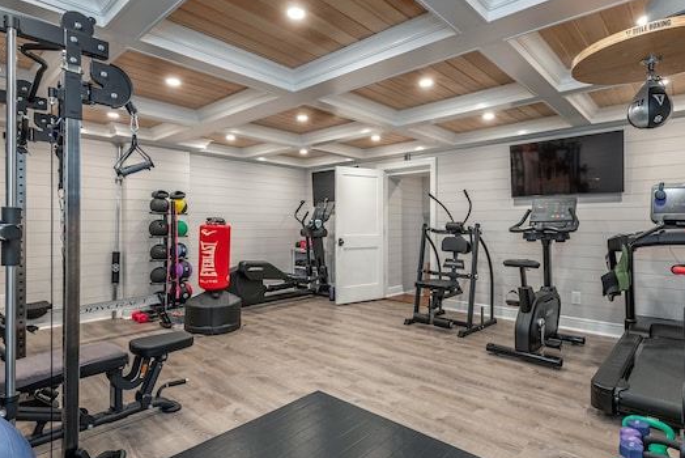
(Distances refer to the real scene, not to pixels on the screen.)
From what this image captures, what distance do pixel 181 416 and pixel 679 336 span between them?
4.20 m

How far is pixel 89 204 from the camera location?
5332 millimetres

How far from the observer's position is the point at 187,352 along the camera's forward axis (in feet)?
13.0

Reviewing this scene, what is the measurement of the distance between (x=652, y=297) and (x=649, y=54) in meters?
3.59

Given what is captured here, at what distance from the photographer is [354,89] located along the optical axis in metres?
3.66

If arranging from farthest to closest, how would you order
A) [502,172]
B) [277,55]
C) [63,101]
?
[502,172] > [277,55] > [63,101]

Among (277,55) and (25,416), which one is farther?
(277,55)

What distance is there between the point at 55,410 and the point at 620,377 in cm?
367

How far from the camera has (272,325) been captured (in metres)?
4.99

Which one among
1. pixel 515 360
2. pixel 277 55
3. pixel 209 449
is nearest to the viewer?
pixel 209 449

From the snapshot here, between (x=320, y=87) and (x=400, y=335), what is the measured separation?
283 cm

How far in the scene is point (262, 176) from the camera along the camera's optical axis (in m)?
7.41

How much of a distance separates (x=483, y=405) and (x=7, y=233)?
112 inches

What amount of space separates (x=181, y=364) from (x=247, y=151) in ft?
13.1

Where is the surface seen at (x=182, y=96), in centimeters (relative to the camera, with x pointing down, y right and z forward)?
(-139, -167, 413)

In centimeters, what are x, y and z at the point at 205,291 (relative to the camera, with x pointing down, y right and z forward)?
(75, -165, 479)

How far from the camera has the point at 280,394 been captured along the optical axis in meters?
2.94

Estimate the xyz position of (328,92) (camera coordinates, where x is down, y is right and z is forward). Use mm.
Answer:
(-1204, -118, 3450)

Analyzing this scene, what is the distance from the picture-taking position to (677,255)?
13.4 feet

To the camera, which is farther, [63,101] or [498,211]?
[498,211]

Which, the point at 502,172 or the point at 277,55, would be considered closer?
the point at 277,55

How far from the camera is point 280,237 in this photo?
7.74m

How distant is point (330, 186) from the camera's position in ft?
24.6
